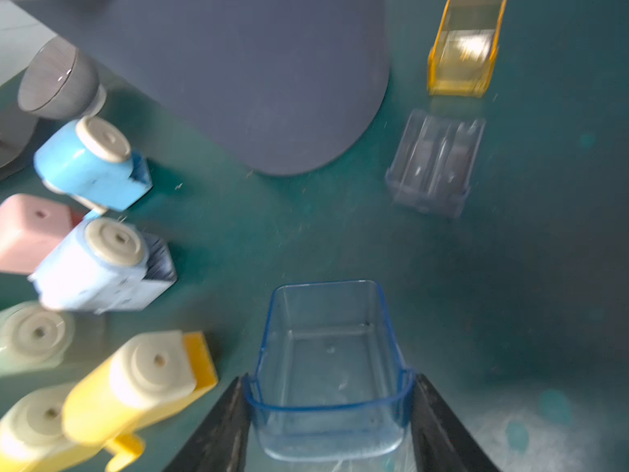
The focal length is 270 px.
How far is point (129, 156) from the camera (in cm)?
29.3
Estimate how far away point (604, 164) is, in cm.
18.6
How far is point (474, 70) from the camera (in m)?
0.217
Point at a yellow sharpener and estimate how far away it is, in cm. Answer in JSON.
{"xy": [463, 53], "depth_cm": 22.3}
